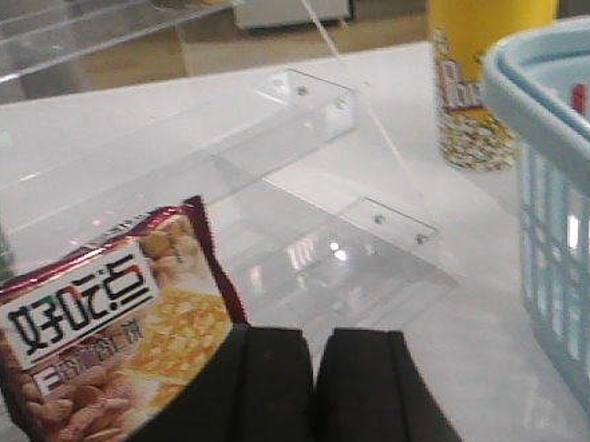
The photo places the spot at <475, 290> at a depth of 49 centimetres.
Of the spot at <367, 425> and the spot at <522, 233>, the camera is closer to the spot at <367, 425>.
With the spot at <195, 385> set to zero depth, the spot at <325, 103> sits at 40 centimetres.
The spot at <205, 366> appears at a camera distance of 10 centimetres.
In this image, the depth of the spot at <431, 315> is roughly 47 centimetres.
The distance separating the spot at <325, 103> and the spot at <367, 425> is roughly 42 centimetres.
